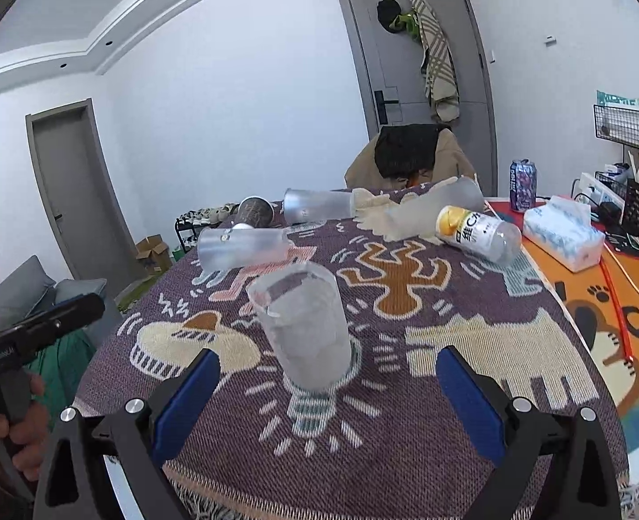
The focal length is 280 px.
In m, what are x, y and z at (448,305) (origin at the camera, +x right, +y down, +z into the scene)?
(0.152, 0.052, 0.294)

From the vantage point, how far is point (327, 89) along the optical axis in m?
1.572

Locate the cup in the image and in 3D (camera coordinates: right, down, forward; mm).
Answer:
(305, 326), at (-10, 46, 186)

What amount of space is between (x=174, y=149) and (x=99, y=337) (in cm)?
160.2

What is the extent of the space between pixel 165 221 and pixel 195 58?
5.016ft

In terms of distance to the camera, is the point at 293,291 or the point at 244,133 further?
the point at 244,133

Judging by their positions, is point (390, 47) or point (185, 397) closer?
point (185, 397)

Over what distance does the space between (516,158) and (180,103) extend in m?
2.432

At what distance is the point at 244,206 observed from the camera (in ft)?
1.940

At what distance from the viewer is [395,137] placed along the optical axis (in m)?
1.040

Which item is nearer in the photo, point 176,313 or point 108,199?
point 176,313

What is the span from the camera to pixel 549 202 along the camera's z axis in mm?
335

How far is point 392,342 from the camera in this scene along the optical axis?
0.874 feet

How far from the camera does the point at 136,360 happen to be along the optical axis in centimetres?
30.6

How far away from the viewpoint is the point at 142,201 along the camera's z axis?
2.283 meters

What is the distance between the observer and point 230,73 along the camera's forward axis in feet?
5.240

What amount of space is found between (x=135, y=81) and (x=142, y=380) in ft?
8.782

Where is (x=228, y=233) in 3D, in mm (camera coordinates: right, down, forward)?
(-160, -48, 466)
